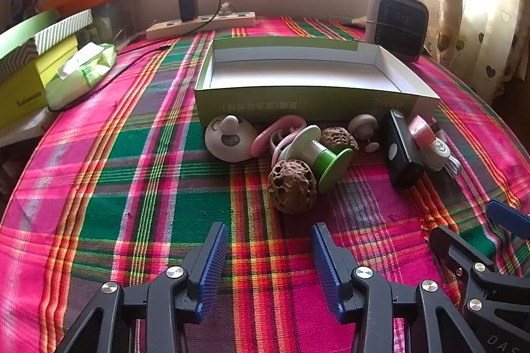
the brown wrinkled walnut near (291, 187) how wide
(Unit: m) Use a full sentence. To fit around the brown wrinkled walnut near (291, 187), the fingers should spread 0.028 m.
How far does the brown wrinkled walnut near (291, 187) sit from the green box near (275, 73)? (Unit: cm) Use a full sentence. Measured point to point, the green box near (275, 73) and the brown wrinkled walnut near (291, 187) are 18.4 cm apart.
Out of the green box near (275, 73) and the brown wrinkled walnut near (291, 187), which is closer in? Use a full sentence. Of the green box near (275, 73) and the brown wrinkled walnut near (291, 187), the lower depth value goes to the brown wrinkled walnut.
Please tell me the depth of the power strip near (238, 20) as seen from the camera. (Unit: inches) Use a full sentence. Measured from the camera, the power strip near (238, 20) is 16.3 in away.
